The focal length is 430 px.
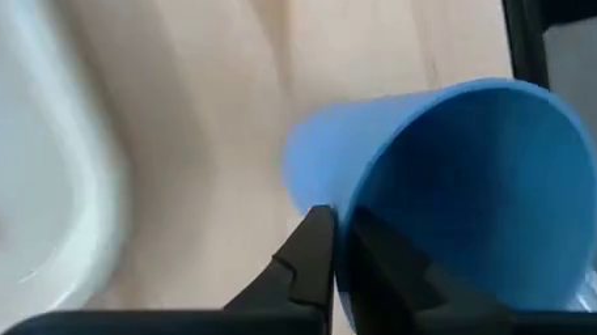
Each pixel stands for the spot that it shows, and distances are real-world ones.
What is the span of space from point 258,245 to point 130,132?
85 millimetres

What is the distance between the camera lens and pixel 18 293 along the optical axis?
0.205 m

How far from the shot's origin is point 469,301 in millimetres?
61

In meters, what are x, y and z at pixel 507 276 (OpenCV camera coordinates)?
(0.066, 0.034, 0.132)

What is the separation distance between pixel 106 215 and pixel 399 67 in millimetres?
167

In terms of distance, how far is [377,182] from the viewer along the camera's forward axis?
193mm

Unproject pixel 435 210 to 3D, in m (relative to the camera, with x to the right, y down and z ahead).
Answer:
(0.055, 0.017, 0.168)

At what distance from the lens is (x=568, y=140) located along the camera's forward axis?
0.112m

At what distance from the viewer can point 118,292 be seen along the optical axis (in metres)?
0.212

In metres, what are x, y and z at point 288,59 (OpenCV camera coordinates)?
(-0.005, -0.055, 0.215)

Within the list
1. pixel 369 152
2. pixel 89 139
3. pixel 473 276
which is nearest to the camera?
pixel 369 152

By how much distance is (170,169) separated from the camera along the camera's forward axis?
0.207 meters

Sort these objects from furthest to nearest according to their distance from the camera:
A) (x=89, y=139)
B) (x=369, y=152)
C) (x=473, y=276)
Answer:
(x=89, y=139) > (x=473, y=276) > (x=369, y=152)

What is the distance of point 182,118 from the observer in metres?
0.205

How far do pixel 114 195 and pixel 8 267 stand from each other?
6.1 cm

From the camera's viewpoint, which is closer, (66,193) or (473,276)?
(473,276)

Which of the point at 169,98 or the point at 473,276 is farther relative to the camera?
the point at 169,98

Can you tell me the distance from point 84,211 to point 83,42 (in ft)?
0.255

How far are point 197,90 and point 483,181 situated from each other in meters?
0.135

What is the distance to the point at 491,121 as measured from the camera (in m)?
0.132

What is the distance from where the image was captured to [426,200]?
6.80 inches

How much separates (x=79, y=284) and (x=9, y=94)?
91 millimetres

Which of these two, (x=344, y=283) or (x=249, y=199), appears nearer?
(x=344, y=283)
